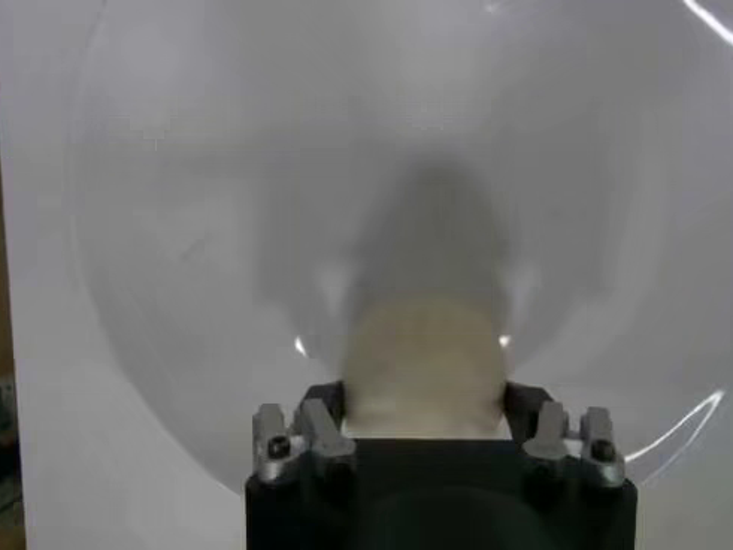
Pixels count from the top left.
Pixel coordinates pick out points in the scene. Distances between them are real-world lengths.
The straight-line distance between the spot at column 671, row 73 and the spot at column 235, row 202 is 8.3 inches.
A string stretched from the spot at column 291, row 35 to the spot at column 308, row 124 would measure 1.5 inches.
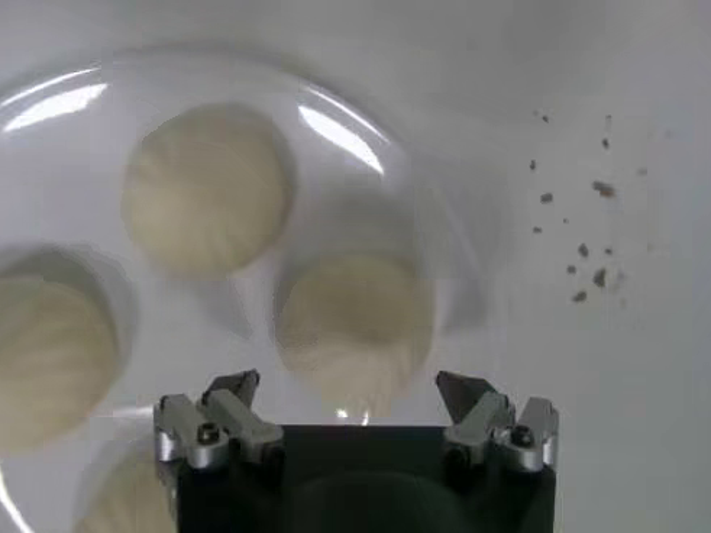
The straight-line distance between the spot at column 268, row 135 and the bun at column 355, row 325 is 4.4 inches.
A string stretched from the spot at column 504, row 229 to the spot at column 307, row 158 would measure 5.1 inches.
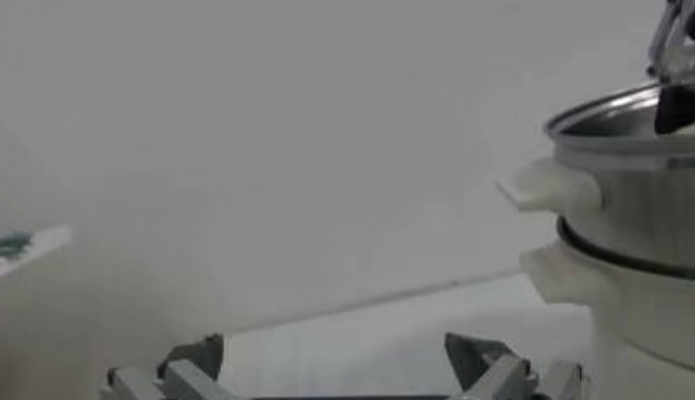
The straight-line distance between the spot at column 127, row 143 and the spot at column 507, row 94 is 19.0 inches.
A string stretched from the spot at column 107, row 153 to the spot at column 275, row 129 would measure 8.9 inches.
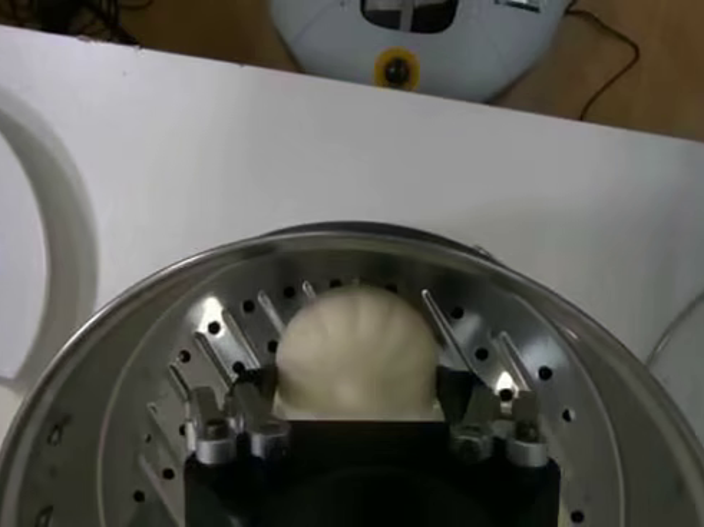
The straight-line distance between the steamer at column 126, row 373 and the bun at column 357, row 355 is 5.1 inches.
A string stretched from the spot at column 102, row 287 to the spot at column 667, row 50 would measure 48.5 inches.
